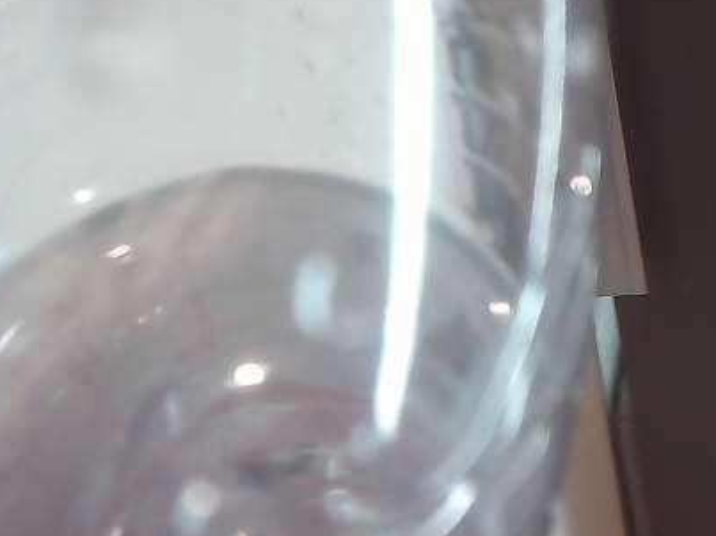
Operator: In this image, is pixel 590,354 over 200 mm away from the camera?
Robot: Yes
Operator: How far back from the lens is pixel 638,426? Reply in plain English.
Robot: From where the picture was taken, pixel 638,426 is about 574 mm away.
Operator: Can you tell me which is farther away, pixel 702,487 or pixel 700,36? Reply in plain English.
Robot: Looking at pixel 702,487 and pixel 700,36, the one further back is pixel 702,487.
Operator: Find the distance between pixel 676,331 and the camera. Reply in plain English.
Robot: The range from the camera to pixel 676,331 is 529 mm.
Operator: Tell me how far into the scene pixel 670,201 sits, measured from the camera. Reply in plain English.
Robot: Pixel 670,201 has a depth from the camera of 504 mm.
